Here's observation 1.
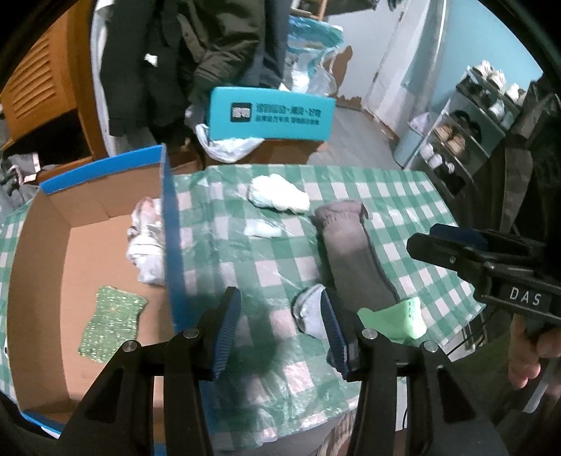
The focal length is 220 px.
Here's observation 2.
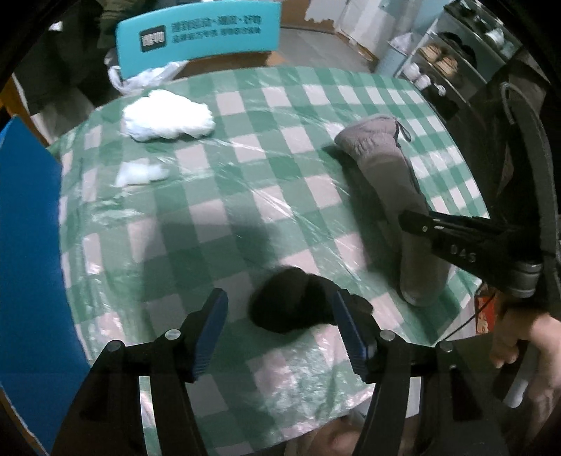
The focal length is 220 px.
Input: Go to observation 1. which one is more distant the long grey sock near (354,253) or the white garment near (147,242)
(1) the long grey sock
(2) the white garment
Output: (1) the long grey sock
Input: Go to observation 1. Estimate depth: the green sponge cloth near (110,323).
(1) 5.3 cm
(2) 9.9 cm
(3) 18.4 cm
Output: (3) 18.4 cm
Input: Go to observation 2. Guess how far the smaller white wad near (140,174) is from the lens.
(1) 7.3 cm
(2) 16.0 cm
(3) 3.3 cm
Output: (2) 16.0 cm
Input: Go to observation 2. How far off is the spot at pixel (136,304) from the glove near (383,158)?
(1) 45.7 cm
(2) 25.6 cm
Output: (2) 25.6 cm
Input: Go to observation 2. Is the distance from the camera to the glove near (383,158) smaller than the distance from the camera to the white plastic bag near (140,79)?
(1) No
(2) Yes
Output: (2) Yes
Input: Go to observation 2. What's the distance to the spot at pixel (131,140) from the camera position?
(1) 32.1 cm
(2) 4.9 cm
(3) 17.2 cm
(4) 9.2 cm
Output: (3) 17.2 cm
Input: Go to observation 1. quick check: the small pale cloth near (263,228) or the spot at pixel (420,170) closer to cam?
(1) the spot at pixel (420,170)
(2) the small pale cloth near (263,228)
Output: (2) the small pale cloth near (263,228)
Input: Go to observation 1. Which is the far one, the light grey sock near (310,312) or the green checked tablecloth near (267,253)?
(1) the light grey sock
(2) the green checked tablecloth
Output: (2) the green checked tablecloth
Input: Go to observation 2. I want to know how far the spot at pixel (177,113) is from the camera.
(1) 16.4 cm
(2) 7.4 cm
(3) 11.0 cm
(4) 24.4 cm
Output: (1) 16.4 cm
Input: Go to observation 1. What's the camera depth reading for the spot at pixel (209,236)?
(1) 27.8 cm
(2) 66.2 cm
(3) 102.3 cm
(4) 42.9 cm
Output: (1) 27.8 cm
